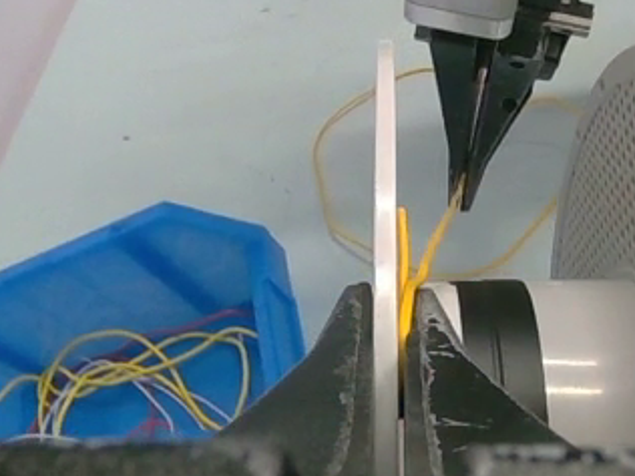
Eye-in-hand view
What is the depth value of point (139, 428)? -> 526 millimetres.
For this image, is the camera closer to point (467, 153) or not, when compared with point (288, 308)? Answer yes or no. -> Yes.
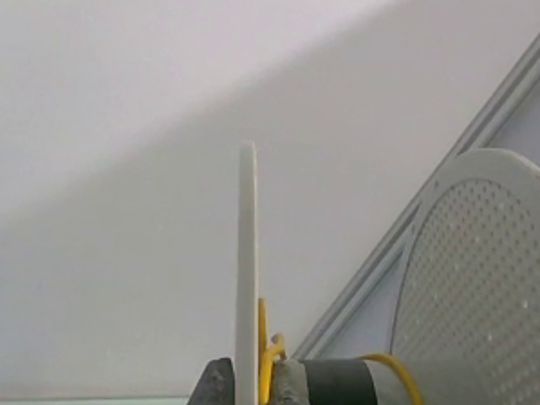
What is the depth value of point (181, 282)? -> 866 millimetres.
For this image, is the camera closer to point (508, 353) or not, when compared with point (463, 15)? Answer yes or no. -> Yes.
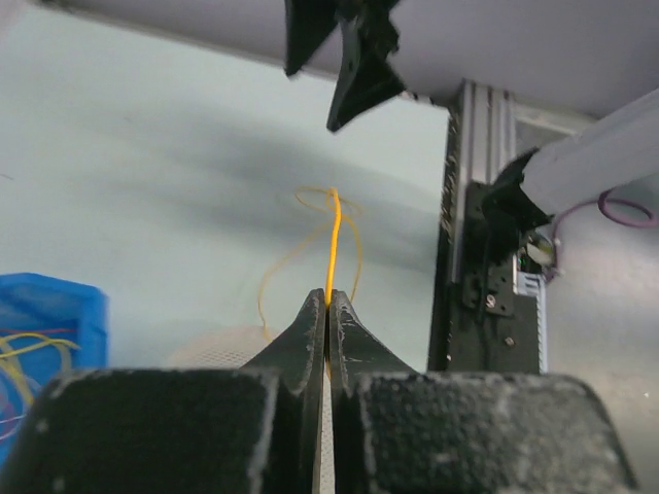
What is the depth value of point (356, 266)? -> 525 millimetres.
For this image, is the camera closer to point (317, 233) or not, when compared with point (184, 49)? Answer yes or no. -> Yes.
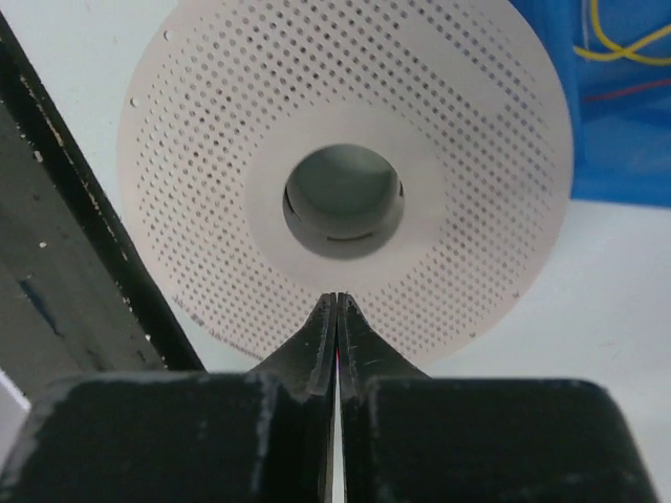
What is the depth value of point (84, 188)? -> 251 millimetres.
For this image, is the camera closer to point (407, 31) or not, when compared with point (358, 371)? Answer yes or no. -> No.
